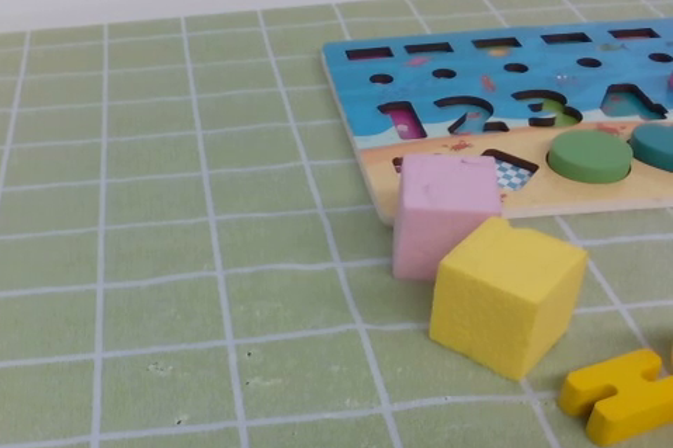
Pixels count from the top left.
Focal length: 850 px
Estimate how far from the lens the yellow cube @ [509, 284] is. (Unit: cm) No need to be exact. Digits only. 29
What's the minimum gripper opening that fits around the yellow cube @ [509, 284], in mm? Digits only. 51
